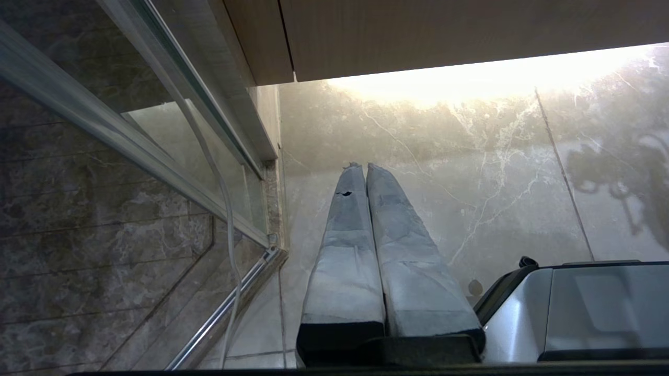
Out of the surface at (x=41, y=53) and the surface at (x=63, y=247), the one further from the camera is the surface at (x=63, y=247).
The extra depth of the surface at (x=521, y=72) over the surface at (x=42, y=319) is 167 mm.
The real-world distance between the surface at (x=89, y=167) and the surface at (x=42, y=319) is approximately 285 mm.
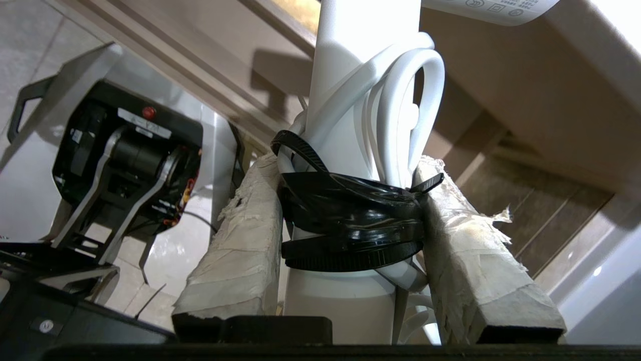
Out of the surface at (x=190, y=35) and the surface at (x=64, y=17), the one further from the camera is the surface at (x=64, y=17).
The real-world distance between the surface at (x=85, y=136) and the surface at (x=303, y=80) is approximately 554 mm.
